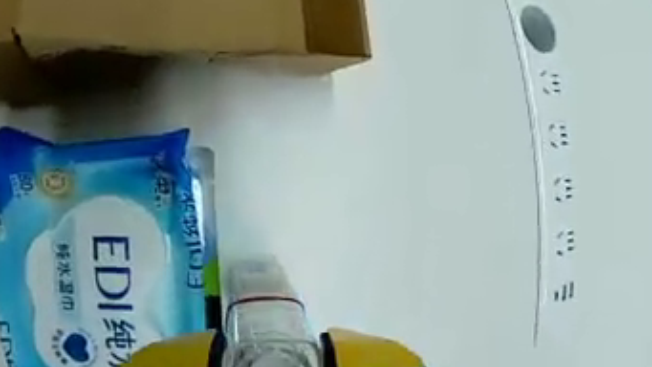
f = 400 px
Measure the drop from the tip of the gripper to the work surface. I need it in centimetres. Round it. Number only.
9
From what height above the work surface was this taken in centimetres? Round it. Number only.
22
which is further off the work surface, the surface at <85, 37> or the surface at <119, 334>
surface at <85, 37>
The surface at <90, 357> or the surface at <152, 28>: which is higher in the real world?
surface at <152, 28>
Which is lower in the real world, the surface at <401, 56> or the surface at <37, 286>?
surface at <401, 56>
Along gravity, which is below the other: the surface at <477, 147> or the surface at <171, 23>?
surface at <477, 147>
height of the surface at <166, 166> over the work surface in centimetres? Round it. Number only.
4
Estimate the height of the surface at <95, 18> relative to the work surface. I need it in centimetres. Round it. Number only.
7
